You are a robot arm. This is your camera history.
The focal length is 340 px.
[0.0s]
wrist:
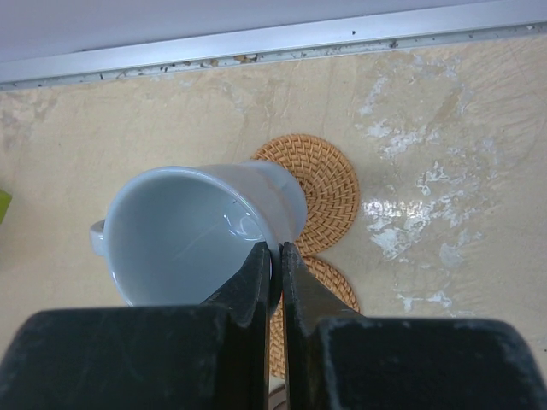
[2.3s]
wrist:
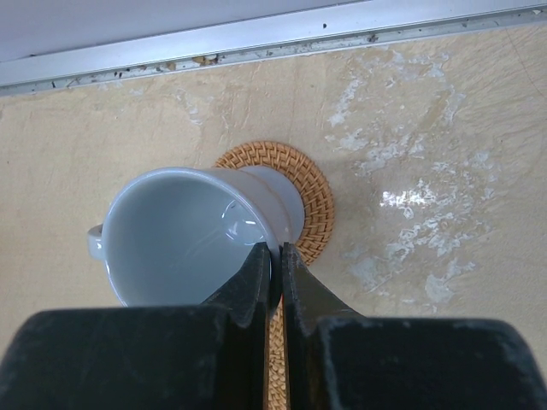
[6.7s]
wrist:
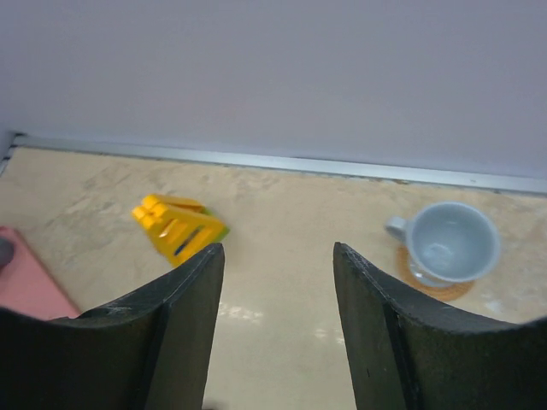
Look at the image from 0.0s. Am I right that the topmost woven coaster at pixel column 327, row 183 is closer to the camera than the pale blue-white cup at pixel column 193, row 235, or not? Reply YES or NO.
NO
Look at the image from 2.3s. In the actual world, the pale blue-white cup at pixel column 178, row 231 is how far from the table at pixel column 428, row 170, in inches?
6.3
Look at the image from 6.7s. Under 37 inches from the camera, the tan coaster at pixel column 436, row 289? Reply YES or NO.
YES
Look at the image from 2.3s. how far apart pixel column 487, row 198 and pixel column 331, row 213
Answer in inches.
3.9
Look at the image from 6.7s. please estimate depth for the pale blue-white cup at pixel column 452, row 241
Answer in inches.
15.5
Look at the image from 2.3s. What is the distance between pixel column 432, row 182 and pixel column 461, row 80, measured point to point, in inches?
2.6
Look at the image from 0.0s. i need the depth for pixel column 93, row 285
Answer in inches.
12.6
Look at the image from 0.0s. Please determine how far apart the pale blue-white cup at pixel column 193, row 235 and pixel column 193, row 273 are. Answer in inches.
0.8
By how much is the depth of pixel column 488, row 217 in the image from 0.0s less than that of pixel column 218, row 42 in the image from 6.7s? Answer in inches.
4.4
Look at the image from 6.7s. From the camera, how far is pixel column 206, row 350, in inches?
4.5
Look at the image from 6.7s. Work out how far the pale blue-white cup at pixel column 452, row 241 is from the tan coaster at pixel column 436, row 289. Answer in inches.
2.6
